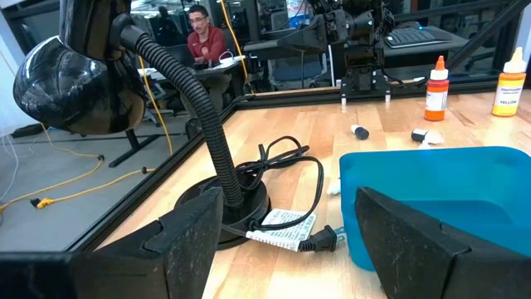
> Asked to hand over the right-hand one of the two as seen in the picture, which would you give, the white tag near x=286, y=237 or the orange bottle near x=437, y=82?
The orange bottle
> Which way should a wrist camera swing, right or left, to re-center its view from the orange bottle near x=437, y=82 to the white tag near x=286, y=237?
Left
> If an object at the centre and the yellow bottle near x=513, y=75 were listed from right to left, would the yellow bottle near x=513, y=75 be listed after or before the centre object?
Before
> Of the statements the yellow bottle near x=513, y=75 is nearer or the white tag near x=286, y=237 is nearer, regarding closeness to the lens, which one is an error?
The yellow bottle is nearer
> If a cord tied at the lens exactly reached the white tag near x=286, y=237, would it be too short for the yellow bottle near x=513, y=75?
Yes
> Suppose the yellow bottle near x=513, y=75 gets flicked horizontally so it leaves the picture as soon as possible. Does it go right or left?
Right
